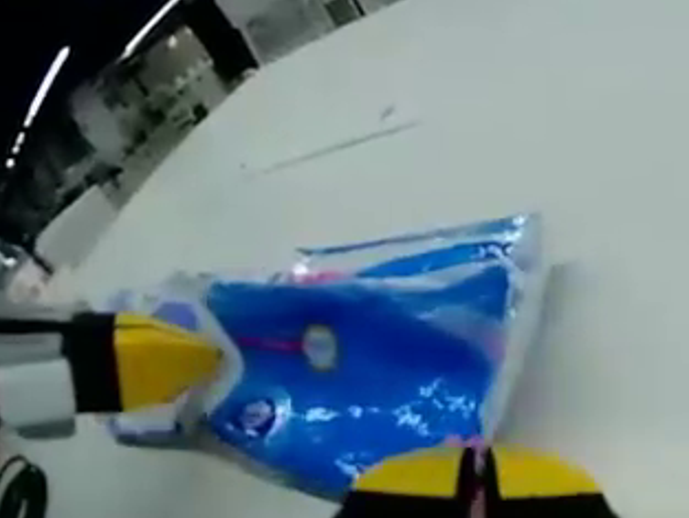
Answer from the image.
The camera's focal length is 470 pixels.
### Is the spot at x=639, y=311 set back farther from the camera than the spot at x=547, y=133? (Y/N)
N

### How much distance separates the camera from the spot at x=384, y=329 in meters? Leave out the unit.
0.156

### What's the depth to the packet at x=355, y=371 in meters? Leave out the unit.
0.164

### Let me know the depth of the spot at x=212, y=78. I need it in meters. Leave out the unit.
4.131

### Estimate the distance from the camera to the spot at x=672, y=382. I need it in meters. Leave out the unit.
0.110

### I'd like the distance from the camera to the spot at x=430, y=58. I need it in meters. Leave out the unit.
0.444

